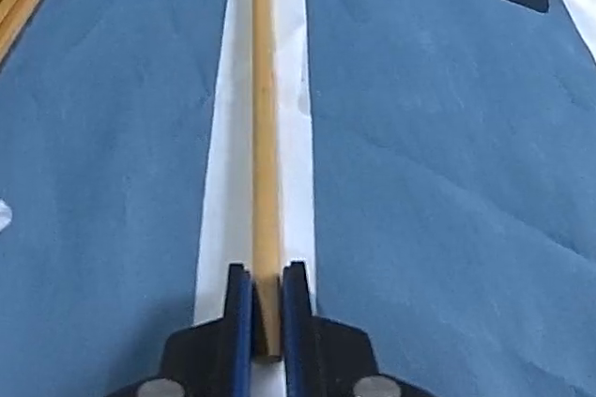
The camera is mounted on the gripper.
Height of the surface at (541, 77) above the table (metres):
0.000
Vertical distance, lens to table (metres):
0.120
